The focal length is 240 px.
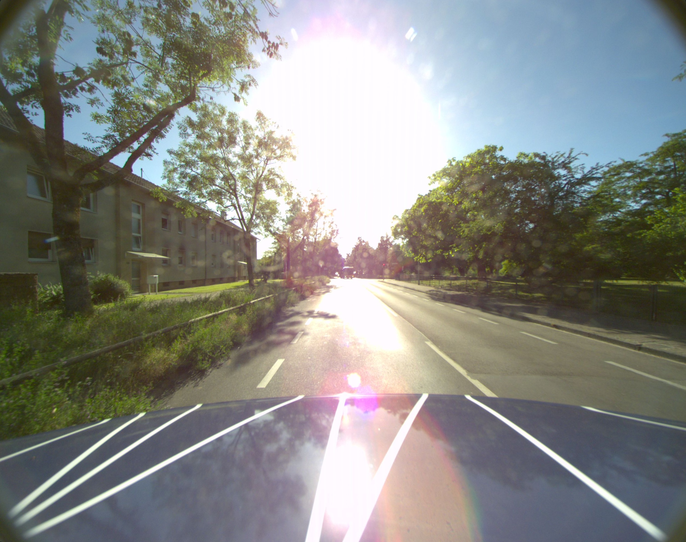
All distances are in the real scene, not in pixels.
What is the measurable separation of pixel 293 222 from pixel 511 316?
58.2 feet

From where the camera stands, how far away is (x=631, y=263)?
464 inches

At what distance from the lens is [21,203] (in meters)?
9.91

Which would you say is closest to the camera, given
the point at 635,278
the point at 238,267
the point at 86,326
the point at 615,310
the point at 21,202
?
the point at 86,326

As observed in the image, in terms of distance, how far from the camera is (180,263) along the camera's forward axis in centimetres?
2083

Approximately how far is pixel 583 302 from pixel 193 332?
46.1ft

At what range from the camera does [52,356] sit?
3.49 metres

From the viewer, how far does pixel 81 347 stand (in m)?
3.92

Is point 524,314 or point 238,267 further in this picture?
point 238,267

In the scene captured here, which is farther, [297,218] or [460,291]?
[297,218]

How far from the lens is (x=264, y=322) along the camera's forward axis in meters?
7.13

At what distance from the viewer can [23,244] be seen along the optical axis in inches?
392

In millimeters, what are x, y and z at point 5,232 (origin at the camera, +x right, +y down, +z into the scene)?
(-13223, -1612, 9393)

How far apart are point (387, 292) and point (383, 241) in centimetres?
6069

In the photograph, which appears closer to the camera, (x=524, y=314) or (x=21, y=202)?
(x=524, y=314)

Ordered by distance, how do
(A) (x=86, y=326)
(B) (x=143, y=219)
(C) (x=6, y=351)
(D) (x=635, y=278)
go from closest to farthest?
(C) (x=6, y=351) → (A) (x=86, y=326) → (D) (x=635, y=278) → (B) (x=143, y=219)

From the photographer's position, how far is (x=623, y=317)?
7687mm

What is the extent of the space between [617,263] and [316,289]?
19.1 meters

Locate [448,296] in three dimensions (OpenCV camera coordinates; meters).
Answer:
(6.99, 1.49, 16.13)

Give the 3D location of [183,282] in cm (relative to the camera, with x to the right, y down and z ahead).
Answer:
(-1417, 78, 2117)

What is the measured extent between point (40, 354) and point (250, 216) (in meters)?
12.3

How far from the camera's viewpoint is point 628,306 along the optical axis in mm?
8634

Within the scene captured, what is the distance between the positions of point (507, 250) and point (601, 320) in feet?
16.1
